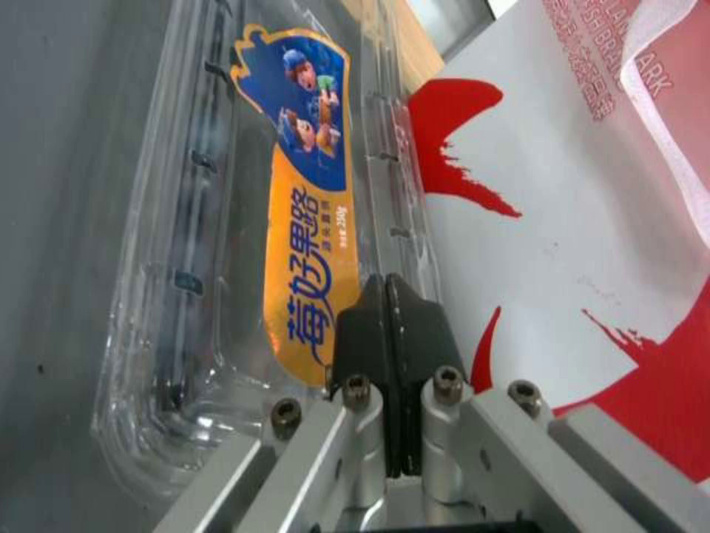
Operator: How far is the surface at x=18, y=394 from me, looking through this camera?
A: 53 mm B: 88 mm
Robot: B
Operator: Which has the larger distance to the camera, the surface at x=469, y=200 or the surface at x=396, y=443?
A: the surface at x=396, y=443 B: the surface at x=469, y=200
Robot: B
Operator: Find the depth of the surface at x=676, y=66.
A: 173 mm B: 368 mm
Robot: A
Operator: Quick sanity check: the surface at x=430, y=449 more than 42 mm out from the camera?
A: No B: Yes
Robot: B
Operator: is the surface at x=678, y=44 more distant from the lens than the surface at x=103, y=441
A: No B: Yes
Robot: B
